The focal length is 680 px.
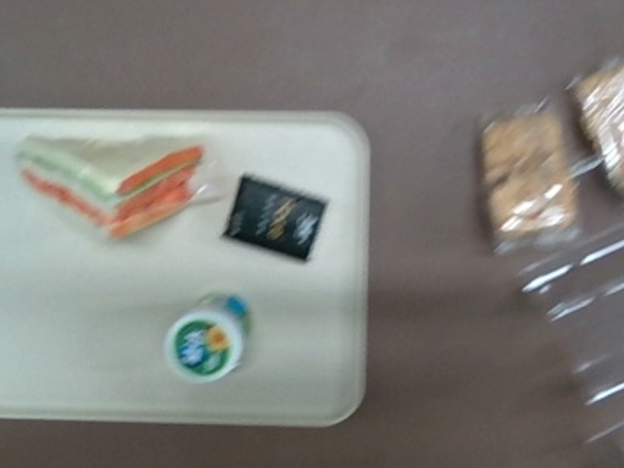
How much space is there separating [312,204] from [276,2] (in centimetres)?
16.6

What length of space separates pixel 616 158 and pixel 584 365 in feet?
0.594

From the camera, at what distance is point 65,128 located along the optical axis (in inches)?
22.41

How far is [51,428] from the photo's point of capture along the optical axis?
1.984ft

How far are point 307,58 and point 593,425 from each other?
40.0 cm

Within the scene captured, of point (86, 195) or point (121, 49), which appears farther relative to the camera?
point (121, 49)

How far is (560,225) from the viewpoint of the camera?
0.504m

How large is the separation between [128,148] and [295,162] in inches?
5.23

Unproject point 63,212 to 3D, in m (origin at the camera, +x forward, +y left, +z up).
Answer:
(0.581, 0.209, 0.017)

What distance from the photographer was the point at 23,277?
0.590 m

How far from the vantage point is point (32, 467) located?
24.00 inches

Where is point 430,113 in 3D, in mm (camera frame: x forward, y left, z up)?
(556, -98, 99)

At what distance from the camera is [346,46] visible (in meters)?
0.553

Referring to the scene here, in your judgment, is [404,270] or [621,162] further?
[404,270]

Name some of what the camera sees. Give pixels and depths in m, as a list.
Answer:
- tray (2, 347): 0.598 m

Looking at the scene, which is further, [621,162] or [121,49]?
[121,49]

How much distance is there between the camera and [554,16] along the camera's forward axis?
1.776 ft

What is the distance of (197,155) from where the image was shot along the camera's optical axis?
1.837 feet
